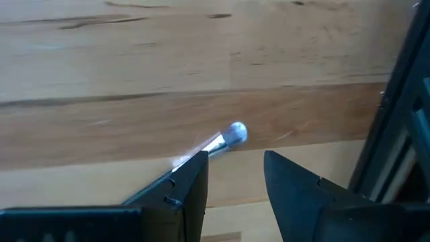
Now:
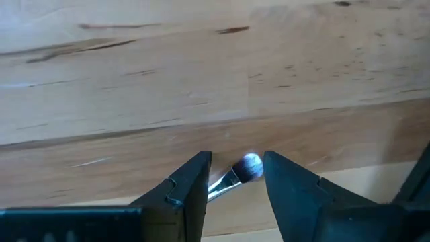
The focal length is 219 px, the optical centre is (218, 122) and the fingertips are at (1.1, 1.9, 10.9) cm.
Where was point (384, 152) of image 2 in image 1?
[340, 130]
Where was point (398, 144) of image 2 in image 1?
[348, 123]
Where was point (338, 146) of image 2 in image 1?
[303, 122]
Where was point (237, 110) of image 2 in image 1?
[221, 82]
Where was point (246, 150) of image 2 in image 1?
[231, 119]
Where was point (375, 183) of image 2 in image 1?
[336, 159]
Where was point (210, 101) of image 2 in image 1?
[199, 72]
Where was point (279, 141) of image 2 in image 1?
[256, 113]
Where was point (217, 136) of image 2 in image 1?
[206, 105]
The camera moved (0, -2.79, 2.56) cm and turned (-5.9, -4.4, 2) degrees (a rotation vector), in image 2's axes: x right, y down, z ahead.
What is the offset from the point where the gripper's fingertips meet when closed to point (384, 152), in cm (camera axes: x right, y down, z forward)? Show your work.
In image 1: (340, 130)
Lens distortion: small
With the camera's turn undone = (340, 130) rotated by (5.9, 4.4, -2) degrees = (363, 102)
Parallax in y = 102 - 152 = -50 px
Pixels from centre = 102 - 122 = -20 px
Depth = (focal length * move down - pixels from centre * move ahead) / parallax = (219 * (-2.79) - (-20) * 2.56) / (-50) = (-611.01 - (-51.2)) / (-50) = -559.81 / (-50) = 11.2 cm
Right of the camera = (x - centre x) * depth / focal length = (384 - 218) * 11.2 / 219 = 8.5 cm
Down from the camera = (y - centre y) * depth / focal length = (152 - 122) * 11.2 / 219 = 1.5 cm
Offset = (right, down, depth) - fingertips = (8.5, 1.5, 11.2) - (1.1, 1.9, 10.9) = (7.4, -0.4, 0.3) cm
Between the fingers? no
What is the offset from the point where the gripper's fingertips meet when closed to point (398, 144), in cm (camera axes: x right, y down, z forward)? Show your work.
In image 1: (348, 123)
Lens distortion: small
With the camera's turn undone = (348, 123) rotated by (5.9, 4.4, -2) degrees = (372, 95)
Parallax in y = 95 - 144 = -49 px
Pixels from centre = 95 - 122 = -27 px
Depth = (focal length * move down - pixels from centre * move ahead) / parallax = (219 * (-2.79) - (-27) * 2.56) / (-49) = (-611.01 - (-69.12)) / (-49) = -541.89 / (-49) = 11.1 cm
Right of the camera = (x - centre x) * depth / focal length = (398 - 218) * 11.1 / 219 = 9.1 cm
Down from the camera = (y - centre y) * depth / focal length = (144 - 122) * 11.1 / 219 = 1.1 cm
Offset = (right, down, depth) - fingertips = (9.1, 1.1, 11.1) - (1.1, 1.9, 10.9) = (8.0, -0.8, 0.2) cm
Between the fingers? no
